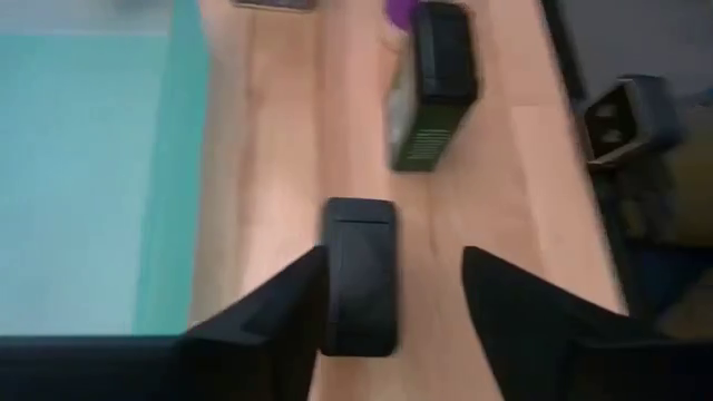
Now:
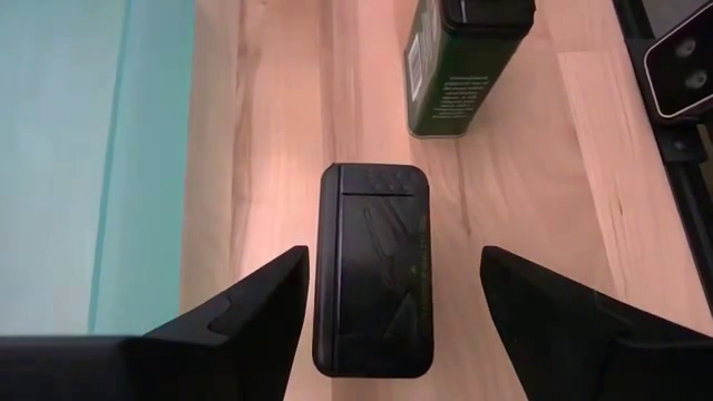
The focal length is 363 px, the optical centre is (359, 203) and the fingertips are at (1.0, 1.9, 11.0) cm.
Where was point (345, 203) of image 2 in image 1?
[338, 228]
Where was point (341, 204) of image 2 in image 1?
[335, 228]
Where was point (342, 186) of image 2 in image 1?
[336, 215]
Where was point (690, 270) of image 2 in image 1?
[615, 287]
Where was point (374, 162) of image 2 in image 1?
[360, 196]
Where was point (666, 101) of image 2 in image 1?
[596, 150]
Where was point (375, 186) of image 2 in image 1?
[361, 215]
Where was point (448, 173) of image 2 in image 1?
[419, 203]
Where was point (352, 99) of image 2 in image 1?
[340, 139]
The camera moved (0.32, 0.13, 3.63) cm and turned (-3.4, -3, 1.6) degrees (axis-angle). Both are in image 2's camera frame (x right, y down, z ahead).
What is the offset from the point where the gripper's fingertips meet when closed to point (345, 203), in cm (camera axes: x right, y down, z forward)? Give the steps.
In image 1: (338, 228)
Lens distortion: small
Corrected for the turn = (338, 228) rotated by (3.4, 3, -1.6) degrees = (357, 207)
Parallax in x = 357 - 345 = 12 px
Pixels from centre = 357 - 359 = -2 px
Depth = (focal length × move right - pixels from centre × move ahead) / parallax = (363 × 0.32 - (-2) × 3.63) / 12 = (116.16 - (-7.26)) / 12 = 123.42 / 12 = 10.3 cm
Right of the camera = (x - centre x) × depth / focal length = (345 - 359) × 10.3 / 363 = -0.4 cm
Down from the camera = (y - centre y) × depth / focal length = (203 - 203) × 10.3 / 363 = 0.0 cm
From the fingertips = (right, down, depth) - fingertips = (-0.4, 0.0, 10.3) - (1.0, 1.9, 11.0) = (-1.4, -1.9, -0.7) cm
Between the fingers? no
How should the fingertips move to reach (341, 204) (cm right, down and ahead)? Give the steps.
In image 1: (335, 228)
Lens distortion: small
Corrected for the turn = (335, 228) rotated by (3.4, 3, -1.6) degrees = (354, 207)
Parallax in x = 354 - 341 = 13 px
Pixels from centre = 354 - 359 = -5 px
Depth = (focal length × move right - pixels from centre × move ahead) / parallax = (363 × 0.32 - (-5) × 3.63) / 13 = (116.16 - (-18.15)) / 13 = 134.31 / 13 = 10.3 cm
Right of the camera = (x - centre x) × depth / focal length = (341 - 359) × 10.3 / 363 = -0.5 cm
Down from the camera = (y - centre y) × depth / focal length = (204 - 203) × 10.3 / 363 = 0.0 cm
From the fingertips = (right, down, depth) - fingertips = (-0.5, 0.0, 10.3) - (1.0, 1.9, 11.0) = (-1.5, -1.9, -0.7) cm
Between the fingers? no
